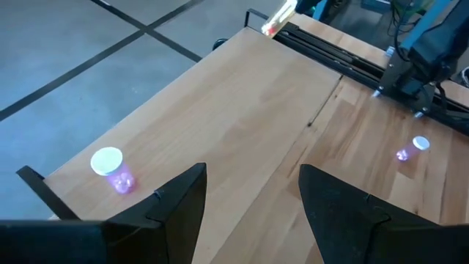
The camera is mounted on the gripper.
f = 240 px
Going 5.2 centimeters along the direction the fingers point: short of the pink bottle seen at (110, 167) still?
Answer: yes
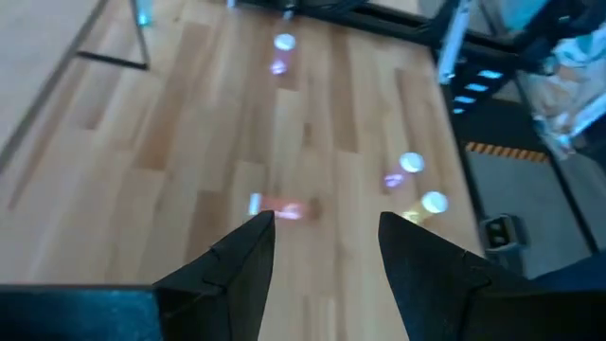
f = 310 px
Going 48 centimeters along the direction the fingers point: short of the pale round cap seen at (434, 202) still?
Answer: no
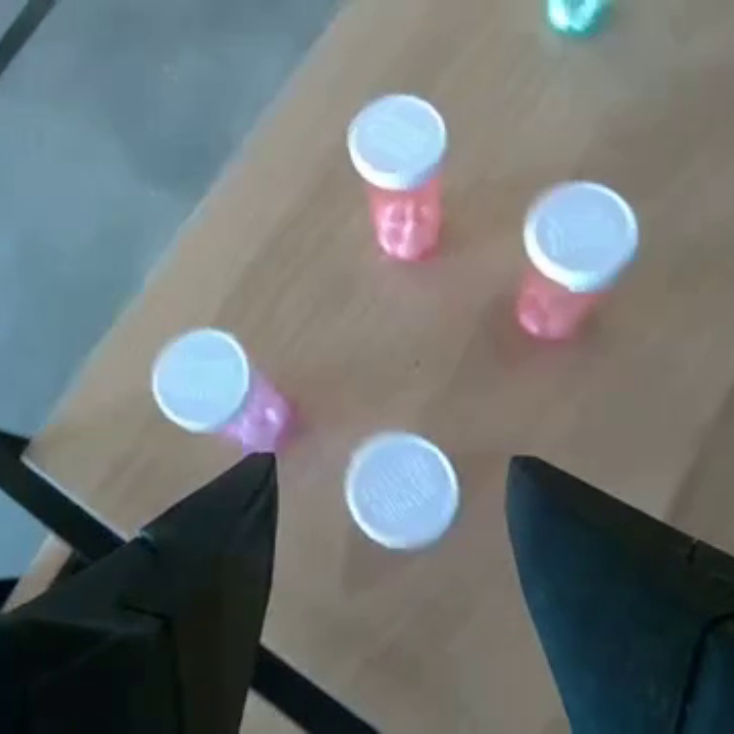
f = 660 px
Going 15 centimeters along the direction the fingers point: short of the white cap seen at (582, 231) still?
Answer: no
